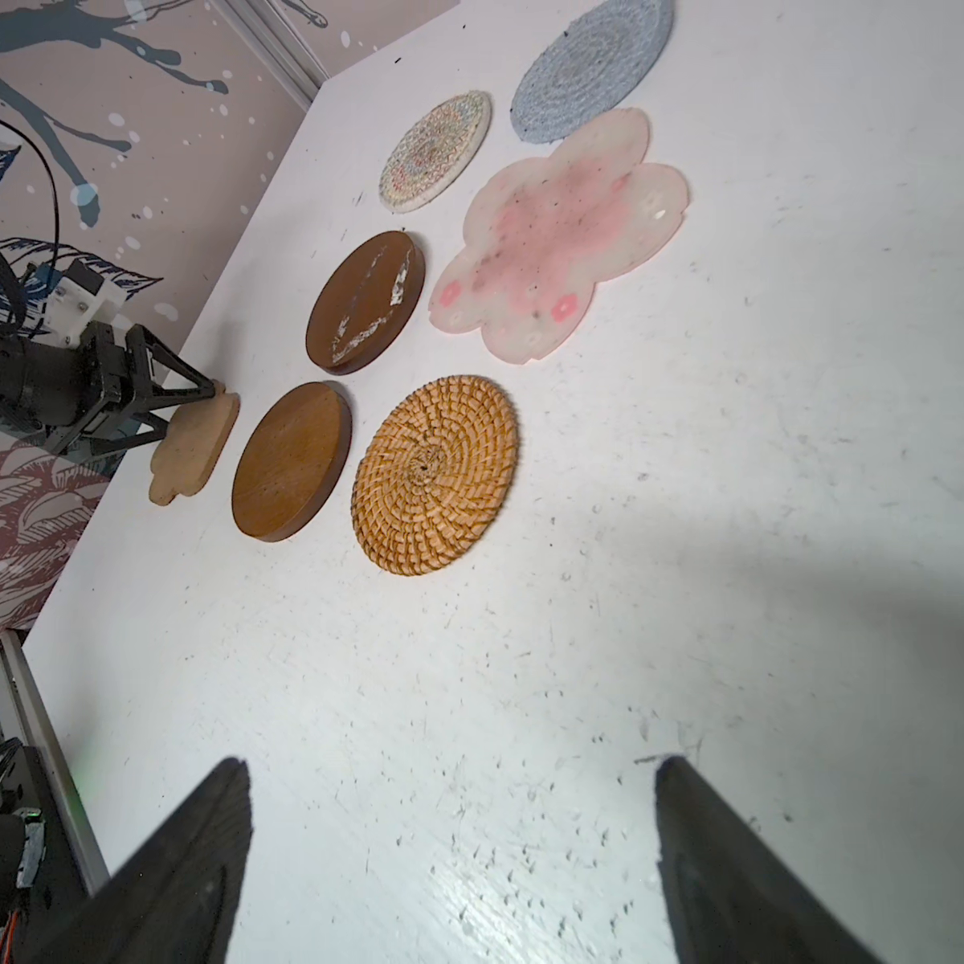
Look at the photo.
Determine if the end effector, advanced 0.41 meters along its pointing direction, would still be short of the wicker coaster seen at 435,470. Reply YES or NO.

NO

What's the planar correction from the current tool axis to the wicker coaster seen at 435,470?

0.006 meters left / 0.039 meters down

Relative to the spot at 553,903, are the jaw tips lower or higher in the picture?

higher

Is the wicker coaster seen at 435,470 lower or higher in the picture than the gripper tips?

higher

